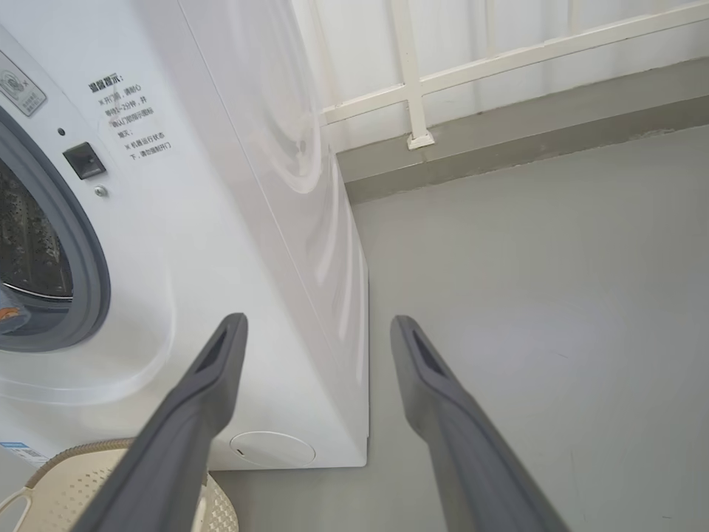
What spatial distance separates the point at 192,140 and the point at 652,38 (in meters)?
1.28

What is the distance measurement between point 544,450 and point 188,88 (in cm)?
50.6

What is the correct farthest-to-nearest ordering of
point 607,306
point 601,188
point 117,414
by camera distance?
point 601,188 > point 607,306 > point 117,414

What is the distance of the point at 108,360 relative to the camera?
0.36 metres

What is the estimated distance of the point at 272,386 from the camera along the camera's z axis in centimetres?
34.3

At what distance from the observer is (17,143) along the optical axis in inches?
8.47

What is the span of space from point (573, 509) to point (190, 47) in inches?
20.81

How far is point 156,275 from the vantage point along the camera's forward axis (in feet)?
0.91

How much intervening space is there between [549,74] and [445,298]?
0.78 m

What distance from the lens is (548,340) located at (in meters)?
0.56

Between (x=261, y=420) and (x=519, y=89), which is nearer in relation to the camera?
(x=261, y=420)

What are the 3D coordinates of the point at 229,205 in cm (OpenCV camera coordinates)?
(-8.2, -4.0, 22.8)

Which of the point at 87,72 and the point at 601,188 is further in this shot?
the point at 601,188

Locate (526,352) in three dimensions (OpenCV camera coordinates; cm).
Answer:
(24.6, 12.5, 54.7)

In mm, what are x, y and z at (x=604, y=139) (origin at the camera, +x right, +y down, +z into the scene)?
(608, -309, 940)

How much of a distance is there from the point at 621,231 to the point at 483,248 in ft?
0.76

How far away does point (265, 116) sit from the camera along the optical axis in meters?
0.30

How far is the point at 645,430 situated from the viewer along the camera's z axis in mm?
427

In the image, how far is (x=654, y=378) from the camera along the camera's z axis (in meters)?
0.47

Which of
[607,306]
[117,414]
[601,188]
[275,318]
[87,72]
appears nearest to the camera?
[87,72]

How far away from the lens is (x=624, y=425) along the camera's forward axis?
437 mm

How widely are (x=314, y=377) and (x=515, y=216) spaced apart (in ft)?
2.15

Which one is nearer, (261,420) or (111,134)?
(111,134)
